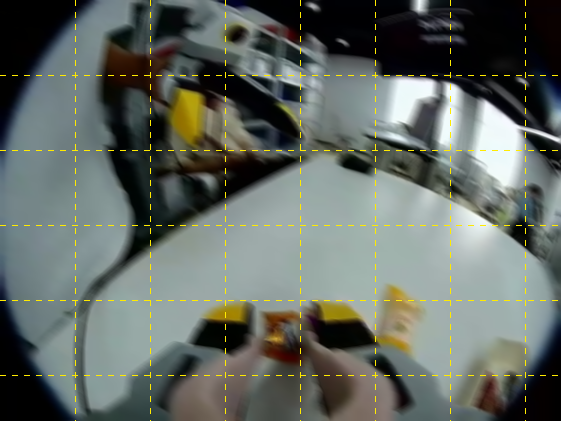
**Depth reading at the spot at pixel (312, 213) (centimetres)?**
27cm.

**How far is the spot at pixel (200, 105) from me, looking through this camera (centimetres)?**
10cm.

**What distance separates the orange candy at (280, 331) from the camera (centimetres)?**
12cm.

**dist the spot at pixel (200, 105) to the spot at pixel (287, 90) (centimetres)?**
285cm.

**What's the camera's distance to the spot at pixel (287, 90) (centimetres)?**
230cm.

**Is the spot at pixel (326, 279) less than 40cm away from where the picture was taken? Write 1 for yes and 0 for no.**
1

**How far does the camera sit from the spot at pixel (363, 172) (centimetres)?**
47cm.

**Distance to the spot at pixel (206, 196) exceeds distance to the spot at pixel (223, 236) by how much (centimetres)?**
48cm.

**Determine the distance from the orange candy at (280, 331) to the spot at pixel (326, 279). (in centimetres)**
8cm.

